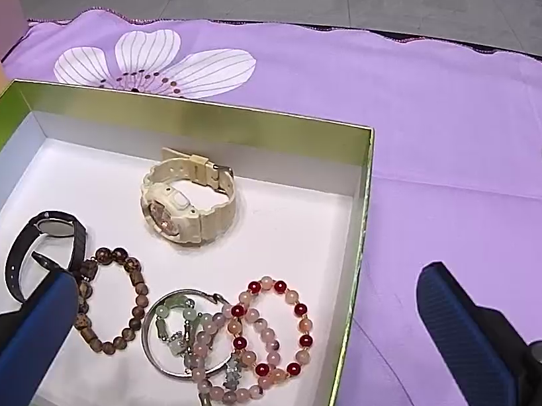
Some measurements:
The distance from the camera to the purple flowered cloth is 29.1 centimeters.
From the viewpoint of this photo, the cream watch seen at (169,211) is 24.5 centimeters away.
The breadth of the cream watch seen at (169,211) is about 6.2 centimeters.
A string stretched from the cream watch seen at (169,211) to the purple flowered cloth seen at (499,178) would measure 26.1 centimeters.
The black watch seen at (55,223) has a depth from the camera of 25.8 centimeters.
